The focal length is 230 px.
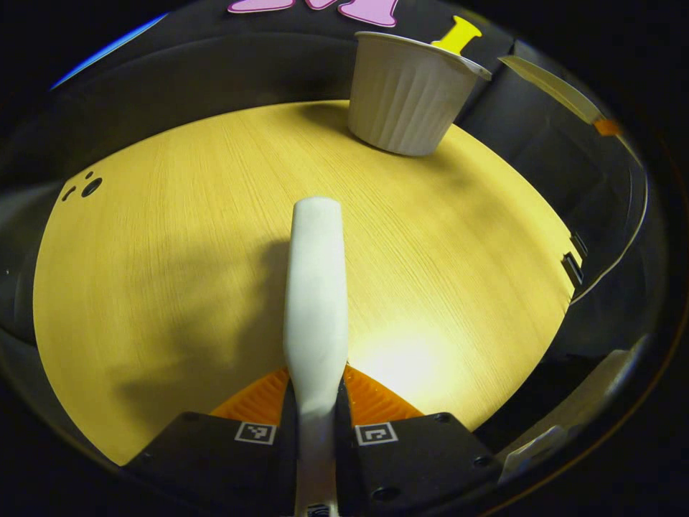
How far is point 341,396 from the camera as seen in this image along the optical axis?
0.316ft

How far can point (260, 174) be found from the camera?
0.240 meters

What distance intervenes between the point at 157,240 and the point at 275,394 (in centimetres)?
20.1

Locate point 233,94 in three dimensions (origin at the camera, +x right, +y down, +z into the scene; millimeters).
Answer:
(-167, -311, 251)

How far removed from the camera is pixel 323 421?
8.4 cm

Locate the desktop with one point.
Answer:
(176, 250)

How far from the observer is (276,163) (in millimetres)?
253

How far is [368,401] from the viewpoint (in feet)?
0.301

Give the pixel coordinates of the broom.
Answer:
(315,287)

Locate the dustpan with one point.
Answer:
[555,90]

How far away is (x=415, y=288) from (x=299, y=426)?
0.169 m

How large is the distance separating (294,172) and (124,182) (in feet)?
0.812

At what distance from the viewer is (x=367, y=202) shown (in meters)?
0.252

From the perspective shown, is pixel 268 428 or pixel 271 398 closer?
pixel 268 428

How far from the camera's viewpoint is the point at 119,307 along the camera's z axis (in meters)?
0.132

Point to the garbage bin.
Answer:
[406, 97]

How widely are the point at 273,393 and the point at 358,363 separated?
0.297 ft

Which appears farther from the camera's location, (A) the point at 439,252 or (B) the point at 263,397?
(A) the point at 439,252

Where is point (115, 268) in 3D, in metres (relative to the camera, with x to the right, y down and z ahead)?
(-0.231, 0.010, 0.146)

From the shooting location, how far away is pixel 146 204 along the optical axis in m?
0.186
